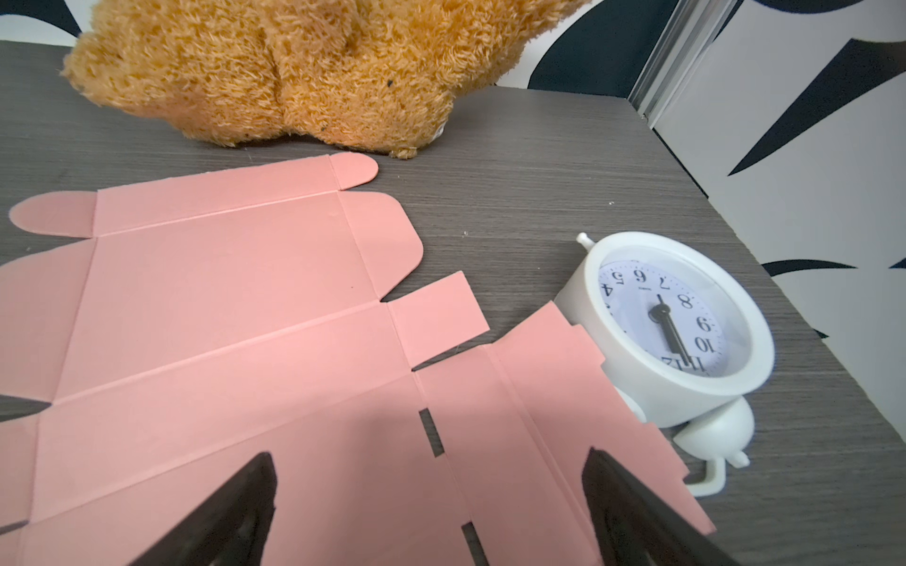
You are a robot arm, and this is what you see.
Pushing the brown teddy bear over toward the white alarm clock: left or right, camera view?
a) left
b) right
b)
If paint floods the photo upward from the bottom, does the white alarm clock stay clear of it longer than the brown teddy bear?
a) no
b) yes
a)
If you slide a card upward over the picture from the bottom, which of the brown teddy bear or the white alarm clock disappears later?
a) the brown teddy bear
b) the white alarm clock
a)
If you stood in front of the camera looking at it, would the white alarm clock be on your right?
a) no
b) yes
a)
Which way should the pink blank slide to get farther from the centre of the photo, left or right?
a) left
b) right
a)
